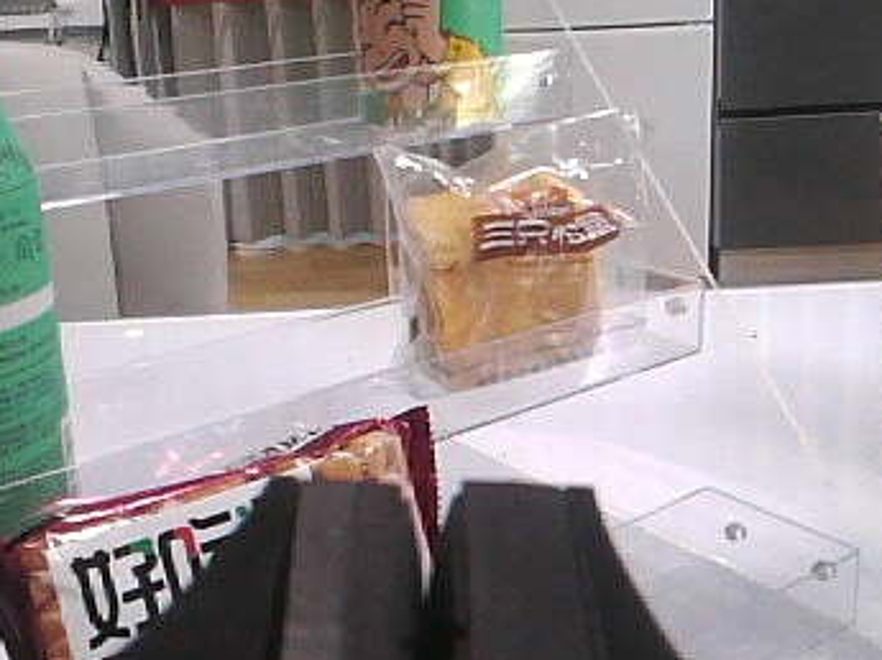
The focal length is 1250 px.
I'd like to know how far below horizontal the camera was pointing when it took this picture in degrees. roughly 18°
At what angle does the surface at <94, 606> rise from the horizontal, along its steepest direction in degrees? roughly 69°
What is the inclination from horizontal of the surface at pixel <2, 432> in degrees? roughly 90°
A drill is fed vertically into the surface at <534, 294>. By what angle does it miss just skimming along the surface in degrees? roughly 7°
